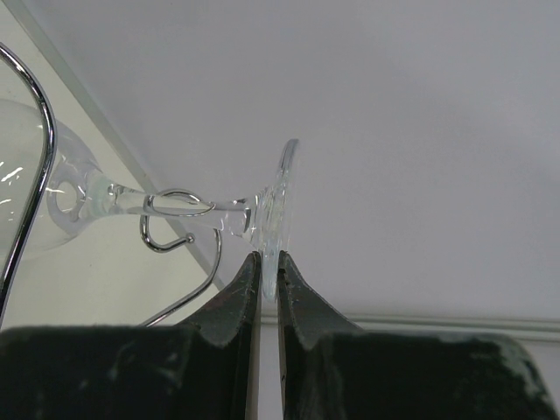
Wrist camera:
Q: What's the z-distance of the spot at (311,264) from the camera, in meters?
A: Its depth is about 0.664 m.
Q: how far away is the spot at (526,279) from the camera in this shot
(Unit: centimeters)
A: Maybe 54.2 cm.
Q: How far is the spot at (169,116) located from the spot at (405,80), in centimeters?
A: Just about 32.8 cm.
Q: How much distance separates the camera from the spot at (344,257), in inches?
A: About 24.6 in from the camera.
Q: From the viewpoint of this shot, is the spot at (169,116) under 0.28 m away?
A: no
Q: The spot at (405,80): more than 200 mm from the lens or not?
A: yes
